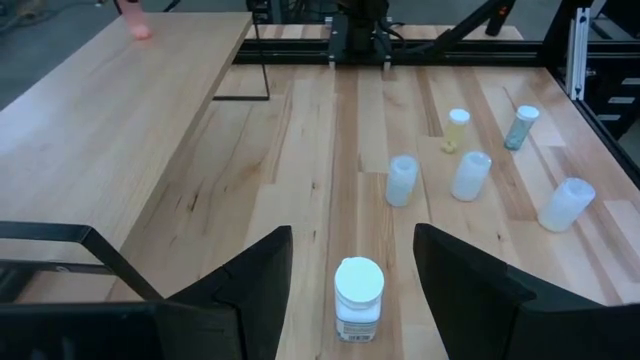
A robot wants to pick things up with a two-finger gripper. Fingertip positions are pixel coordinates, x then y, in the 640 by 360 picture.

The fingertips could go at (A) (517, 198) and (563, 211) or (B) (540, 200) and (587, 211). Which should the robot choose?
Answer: B

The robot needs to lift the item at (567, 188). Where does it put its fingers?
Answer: [[540, 193], [588, 221]]

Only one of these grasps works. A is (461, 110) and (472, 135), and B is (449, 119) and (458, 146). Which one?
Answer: B

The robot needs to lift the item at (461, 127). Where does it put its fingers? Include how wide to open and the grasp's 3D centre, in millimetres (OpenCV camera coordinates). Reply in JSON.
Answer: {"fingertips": [[437, 128], [470, 136]], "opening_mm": 47, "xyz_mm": [183, -71, 453]}

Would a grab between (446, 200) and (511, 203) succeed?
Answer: No

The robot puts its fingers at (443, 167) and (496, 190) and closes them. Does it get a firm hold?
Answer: Yes

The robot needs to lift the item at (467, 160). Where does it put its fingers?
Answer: [[447, 169], [491, 186]]

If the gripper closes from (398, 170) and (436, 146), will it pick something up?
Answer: No

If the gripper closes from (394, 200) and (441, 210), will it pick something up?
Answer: No

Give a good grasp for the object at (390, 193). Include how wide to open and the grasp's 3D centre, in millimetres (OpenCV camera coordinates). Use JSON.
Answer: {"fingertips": [[379, 178], [422, 187]], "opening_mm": 53, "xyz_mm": [95, -1, 397]}

